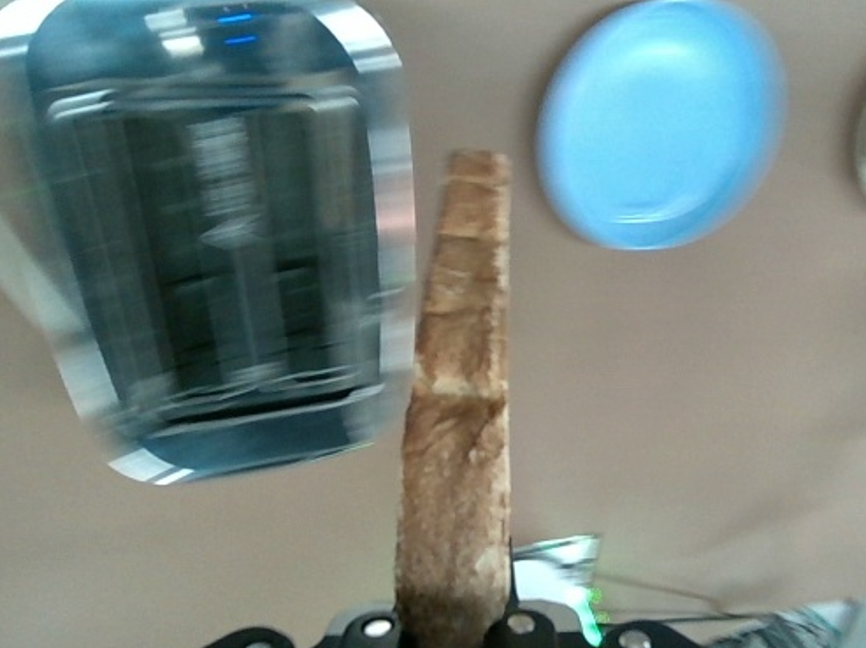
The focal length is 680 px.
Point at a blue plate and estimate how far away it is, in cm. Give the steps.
Position in the image: (663, 106)
Endpoints: (660, 0), (660, 246)
Span in pixels = 246 - 0 = 246 px
Actual span ≈ 19.6 cm
Distance from the camera = focal length * actual span / span in pixels = 680 * 19.6 / 246 = 54.2 cm
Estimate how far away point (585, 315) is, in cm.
62.2
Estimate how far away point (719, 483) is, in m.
0.804
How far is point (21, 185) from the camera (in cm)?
26.7
